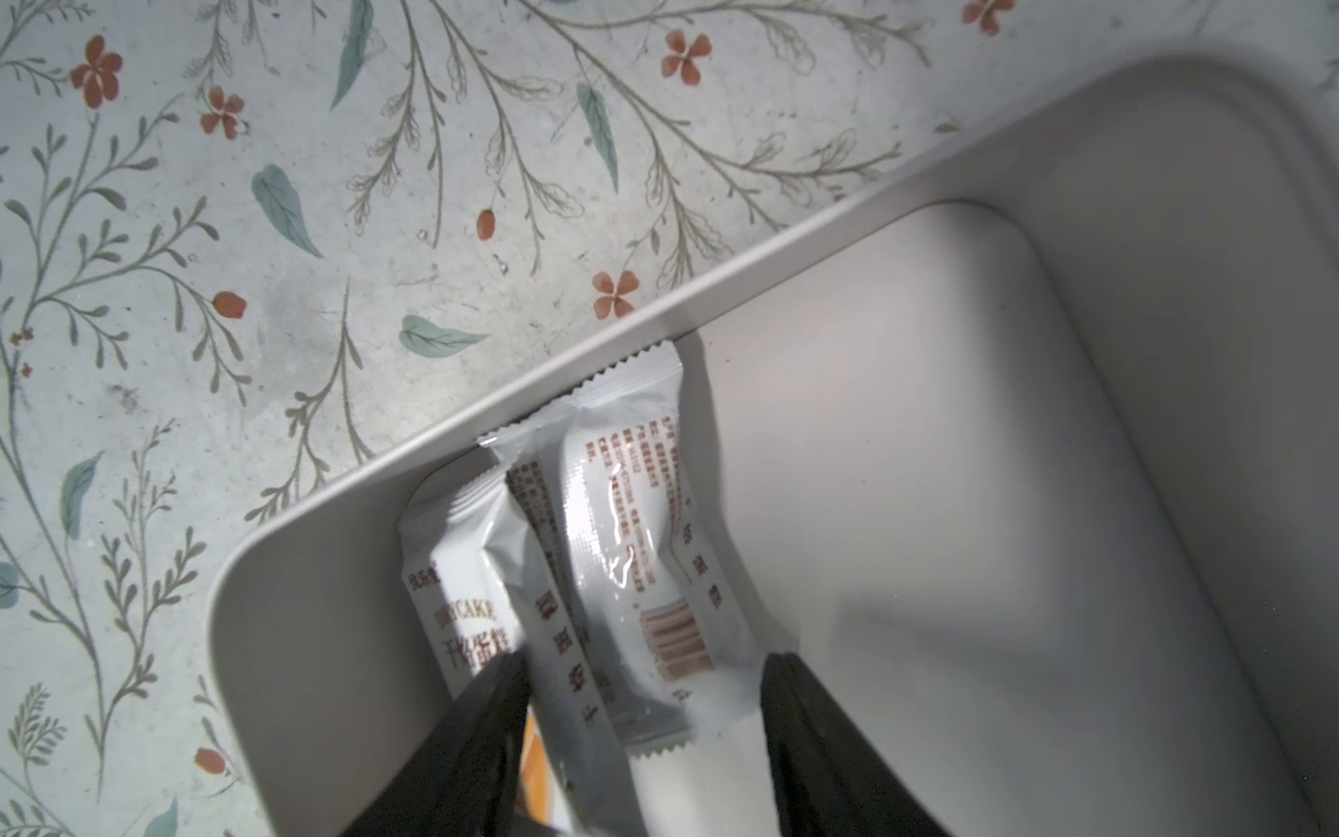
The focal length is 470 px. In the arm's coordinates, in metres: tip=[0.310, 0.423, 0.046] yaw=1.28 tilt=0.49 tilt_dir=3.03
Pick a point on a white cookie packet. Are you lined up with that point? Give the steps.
White cookie packet: at (630, 549)
Spot straight below the gripper: (654, 664)
Offset right in the picture ≈ -0.006 m
Offset up in the picture ≈ 0.022 m
Picture right, in the arm's axes = (cos(yaw), sin(yaw)) = (cos(1.28), sin(1.28)) = (0.287, 0.958)
Picture up, in the arm's axes = (-sin(yaw), cos(yaw)) = (-0.958, 0.287)
Move = offset right × picture right + offset up × picture up = -0.006 × (0.287, 0.958) + 0.022 × (-0.958, 0.287) = (-0.023, 0.001) m
New position = tip + move = (0.310, 0.423) + (-0.023, 0.001) = (0.287, 0.424) m
Length of the move = √((-0.023)² + 0.001²) = 0.023 m
Lined up (within 0.02 m)? 0.023 ≥ 0.02, so no
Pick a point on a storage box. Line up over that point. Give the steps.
Storage box: at (941, 508)
Spot straight below the gripper: (654, 664)
Offset right in the picture ≈ 0.071 m
Offset up in the picture ≈ 0.028 m
Picture right, in the arm's axes = (cos(yaw), sin(yaw)) = (cos(1.28), sin(1.28)) = (0.287, 0.958)
Picture up, in the arm's axes = (-sin(yaw), cos(yaw)) = (-0.958, 0.287)
Move = offset right × picture right + offset up × picture up = 0.071 × (0.287, 0.958) + 0.028 × (-0.958, 0.287) = (-0.006, 0.076) m
New position = tip + move = (0.310, 0.423) + (-0.006, 0.076) = (0.304, 0.499) m
Length of the move = √((-0.006)² + 0.076²) = 0.076 m
Already lined up (within 0.02 m)? 0.076 ≥ 0.02, so no
